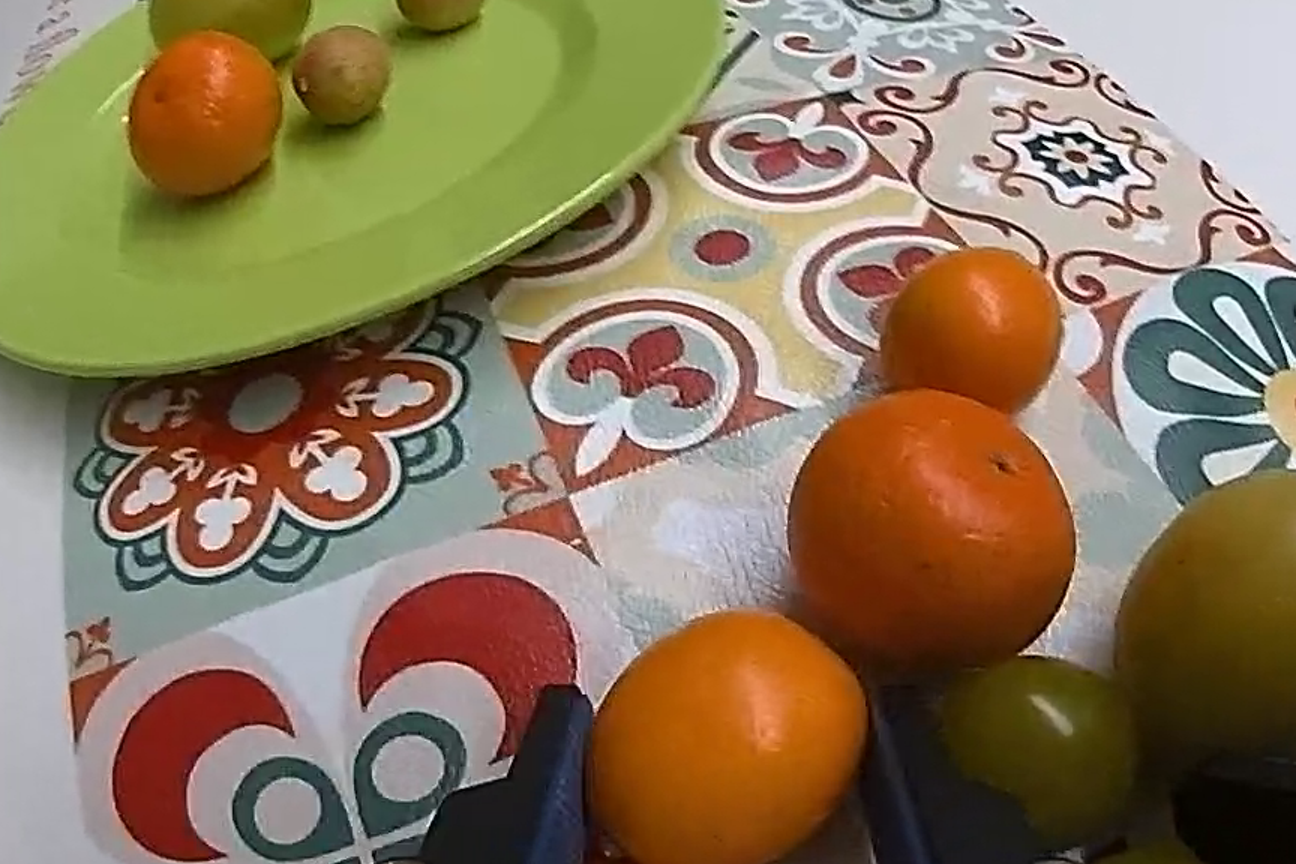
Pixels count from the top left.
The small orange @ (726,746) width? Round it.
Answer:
Somewhere near 4cm.
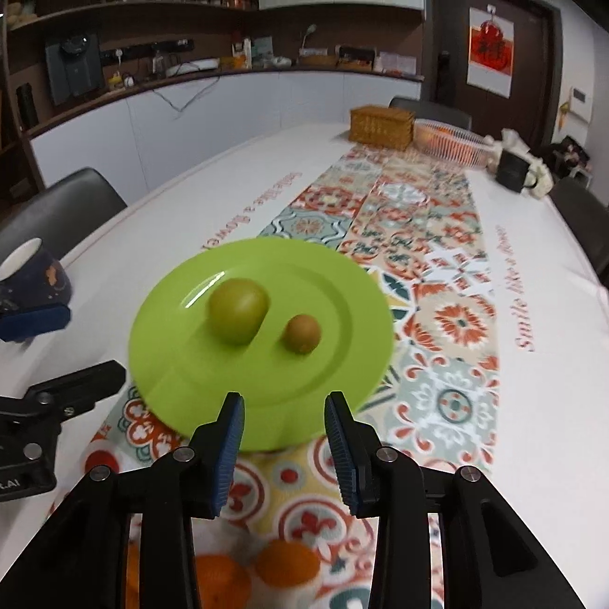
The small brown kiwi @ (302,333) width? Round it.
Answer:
Somewhere near 3cm.
